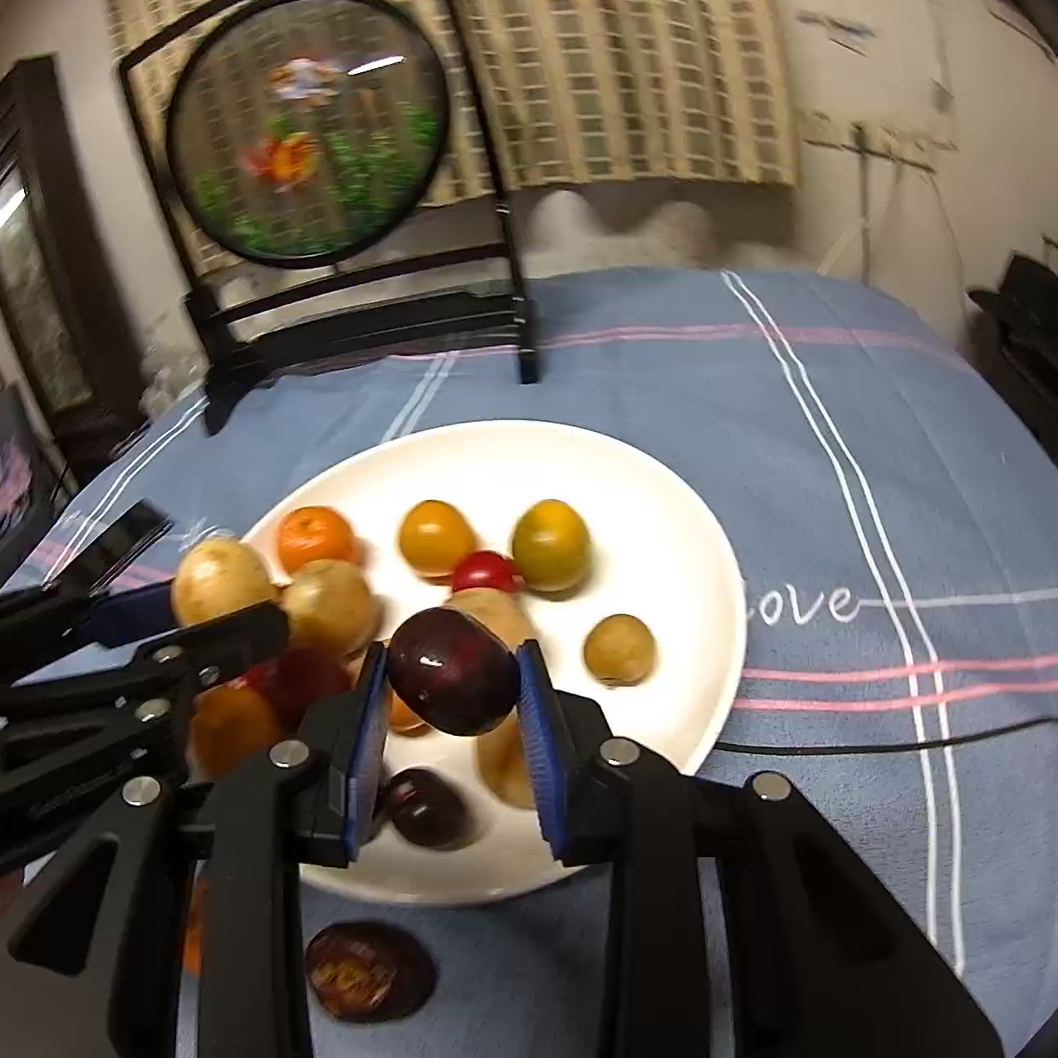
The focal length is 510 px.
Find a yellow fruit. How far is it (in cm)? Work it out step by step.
Location: (552, 545)
Edges: (551, 500), (551, 591)
Span in the image = 591 - 500 = 91 px
True span: about 4.0 cm
Distance from the camera = focal length * true span / span in the image = 510 * 4.0 / 91 = 22.4 cm
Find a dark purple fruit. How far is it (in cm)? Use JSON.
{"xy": [451, 668], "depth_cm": 9.9}
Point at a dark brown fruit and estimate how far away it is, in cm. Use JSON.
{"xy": [363, 953], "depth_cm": 11.7}
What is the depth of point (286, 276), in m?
1.130
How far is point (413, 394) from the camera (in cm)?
43.5
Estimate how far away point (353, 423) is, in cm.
40.8
